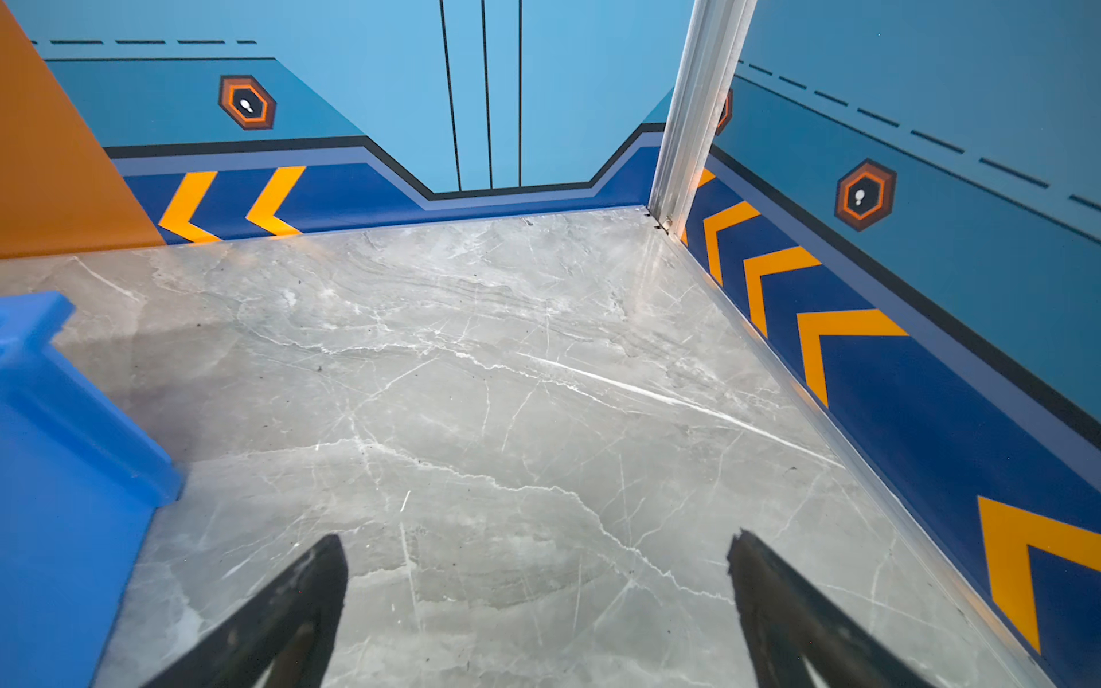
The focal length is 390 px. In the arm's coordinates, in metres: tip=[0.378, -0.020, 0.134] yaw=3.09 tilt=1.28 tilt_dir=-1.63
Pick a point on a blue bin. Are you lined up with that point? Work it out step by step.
Blue bin: pixel (86, 476)
Going straight down, the gripper lands at: (528, 651)
Error right in the picture ≈ -0.202 m
Error up in the picture ≈ 0.053 m
Picture right, in the arm's axes = (cos(yaw), sin(yaw)) = (cos(3.09), sin(3.09)) = (-0.999, 0.052)
Picture up, in the arm's axes = (-sin(yaw), cos(yaw)) = (-0.052, -0.999)
Move = error right * picture right + error up * picture up = -0.202 * (-0.999, 0.052) + 0.053 * (-0.052, -0.999) = (0.199, -0.063) m
Target = tip + move = (0.378, -0.020) + (0.199, -0.063) = (0.577, -0.083) m
Length of the move = sqrt(0.199^2 + (-0.063)^2) = 0.209 m
Lined up (within 0.02 m)? 0.209 >= 0.02, so no
